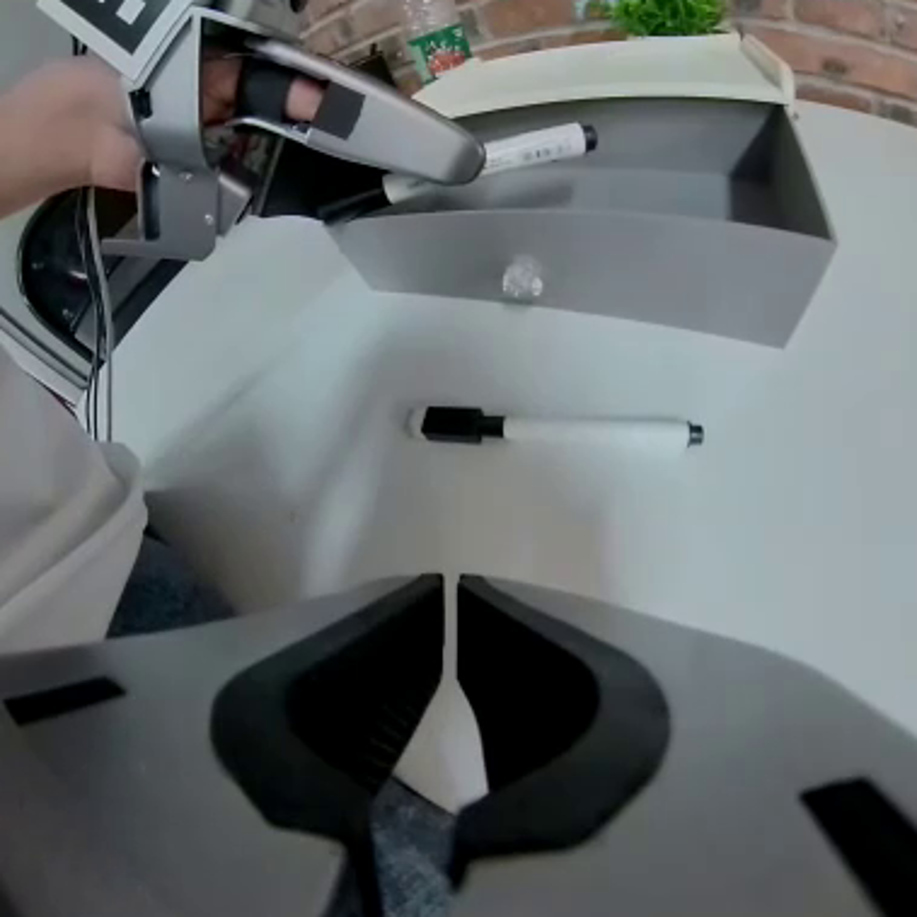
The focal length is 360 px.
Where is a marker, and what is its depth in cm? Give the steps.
Pixel: (441, 424)
Edges: (410, 422), (702, 438)
Apparent span = √((702 − 410)² + (438 − 422)²) = 292 px
Real span ≈ 11.6 cm
Depth = focal length × real span / apparent span = 360 × 11.6 / 292 = 14.3 cm
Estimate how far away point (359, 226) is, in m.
0.182
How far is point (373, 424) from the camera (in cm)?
17.6
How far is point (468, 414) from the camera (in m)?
0.150
